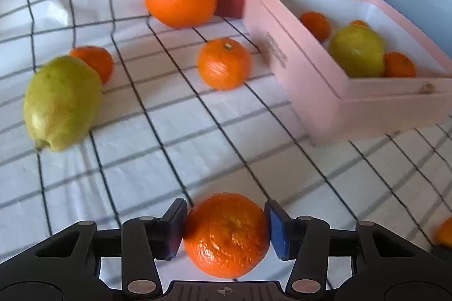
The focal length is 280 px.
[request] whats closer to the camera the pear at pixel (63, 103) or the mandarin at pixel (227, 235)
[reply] mandarin
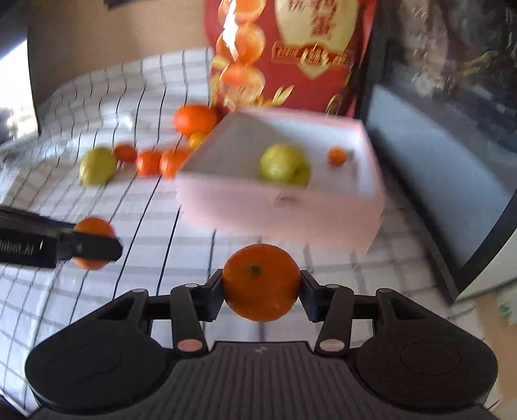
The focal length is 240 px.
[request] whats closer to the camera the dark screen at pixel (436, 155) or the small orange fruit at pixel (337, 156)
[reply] dark screen
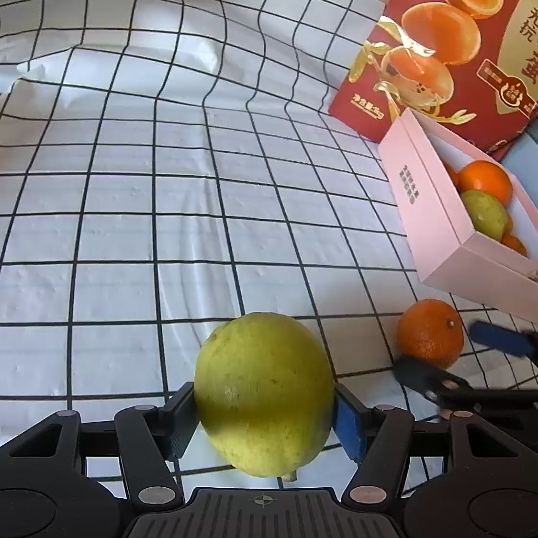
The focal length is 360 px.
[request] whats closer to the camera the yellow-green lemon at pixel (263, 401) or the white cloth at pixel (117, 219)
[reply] yellow-green lemon
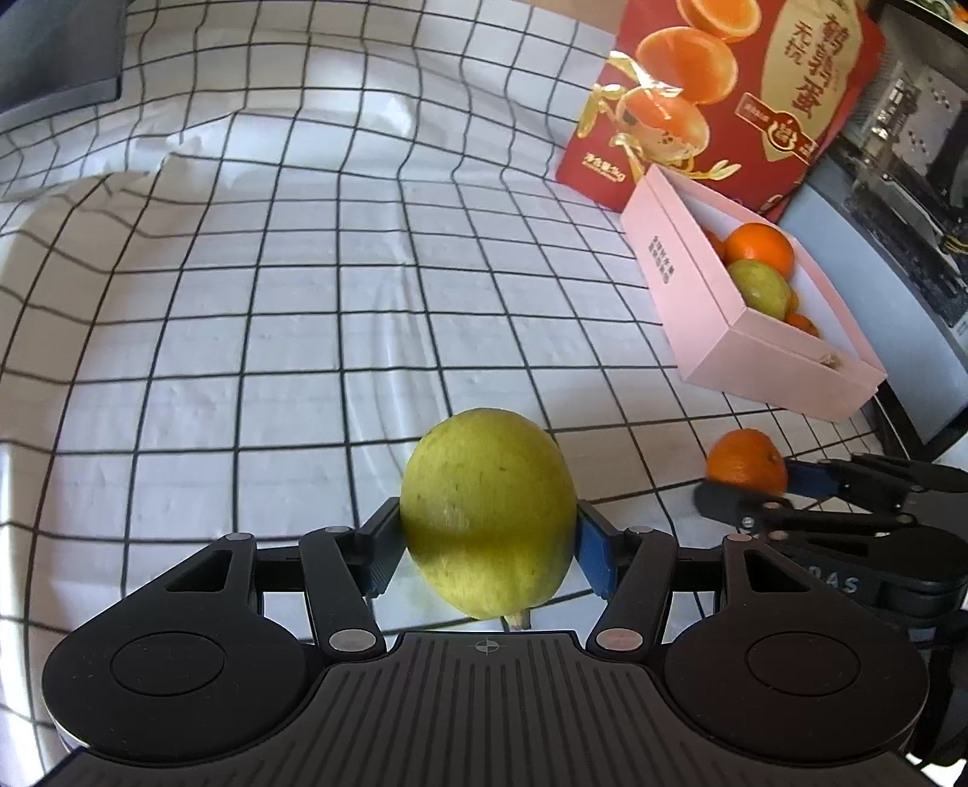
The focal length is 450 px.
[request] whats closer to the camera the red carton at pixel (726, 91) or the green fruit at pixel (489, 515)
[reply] green fruit
